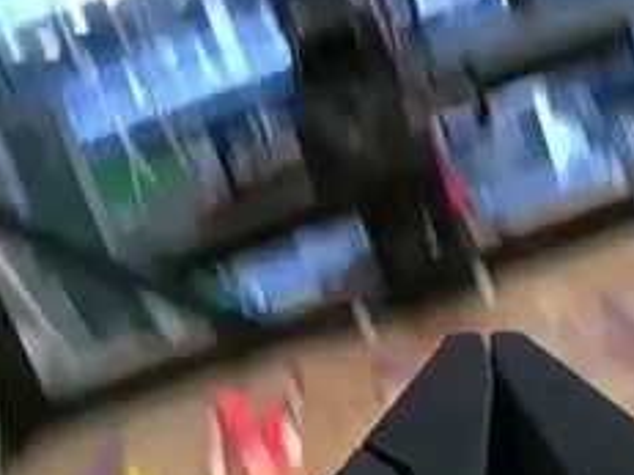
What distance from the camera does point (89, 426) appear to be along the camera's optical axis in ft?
2.607

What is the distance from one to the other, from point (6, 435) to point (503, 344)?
2.527 feet

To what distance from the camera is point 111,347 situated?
0.841 metres

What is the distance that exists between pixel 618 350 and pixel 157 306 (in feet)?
1.285

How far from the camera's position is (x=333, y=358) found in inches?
28.85

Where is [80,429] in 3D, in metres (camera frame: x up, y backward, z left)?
(-0.166, -0.804, 0.202)

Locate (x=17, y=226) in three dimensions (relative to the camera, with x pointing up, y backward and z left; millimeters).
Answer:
(10, -761, 242)

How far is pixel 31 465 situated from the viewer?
0.763 meters

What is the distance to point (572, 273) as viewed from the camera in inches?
28.13

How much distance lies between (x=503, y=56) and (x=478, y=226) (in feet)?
1.278

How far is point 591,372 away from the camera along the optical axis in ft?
1.788

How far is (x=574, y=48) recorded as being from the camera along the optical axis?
1110 millimetres

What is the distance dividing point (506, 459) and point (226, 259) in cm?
103.3

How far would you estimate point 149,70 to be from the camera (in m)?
3.614

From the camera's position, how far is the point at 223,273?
1116mm

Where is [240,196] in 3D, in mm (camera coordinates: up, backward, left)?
(52, -1136, 92)

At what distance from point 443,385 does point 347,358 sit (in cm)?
63.7
